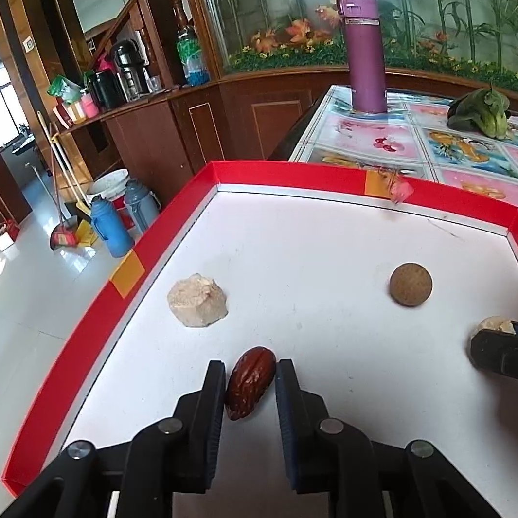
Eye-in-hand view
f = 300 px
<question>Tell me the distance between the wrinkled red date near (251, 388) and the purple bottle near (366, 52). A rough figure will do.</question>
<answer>Close to 51 centimeters.</answer>
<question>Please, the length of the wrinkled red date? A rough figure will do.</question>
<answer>It's about 3 centimeters long.</answer>
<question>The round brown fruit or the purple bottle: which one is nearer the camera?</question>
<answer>The round brown fruit sits closer.</answer>
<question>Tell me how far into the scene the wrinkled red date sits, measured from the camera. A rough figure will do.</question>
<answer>Maybe 11 centimeters.</answer>
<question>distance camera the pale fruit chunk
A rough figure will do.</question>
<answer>The pale fruit chunk sits about 11 centimeters away.</answer>
